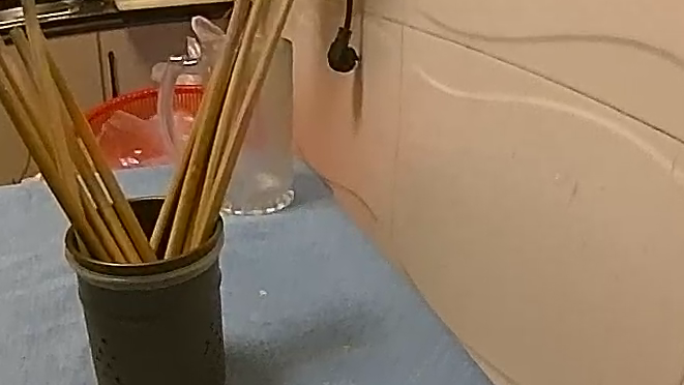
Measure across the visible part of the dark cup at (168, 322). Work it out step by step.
Actual size: about 6.9 cm
Edge pixels: (86, 329), (221, 319)
Apparent size = sqrt((221 - 86)^2 + (329 - 319)^2) = 135 px
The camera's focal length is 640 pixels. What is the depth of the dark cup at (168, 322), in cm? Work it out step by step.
Depth = focal length * actual size / apparent size = 640 * 6.9 / 135 = 32.7 cm
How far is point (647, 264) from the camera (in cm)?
34.3
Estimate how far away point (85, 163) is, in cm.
32.4
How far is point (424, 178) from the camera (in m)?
0.638
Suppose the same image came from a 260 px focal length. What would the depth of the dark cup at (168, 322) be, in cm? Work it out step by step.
Depth = focal length * actual size / apparent size = 260 * 6.9 / 135 = 13.3 cm
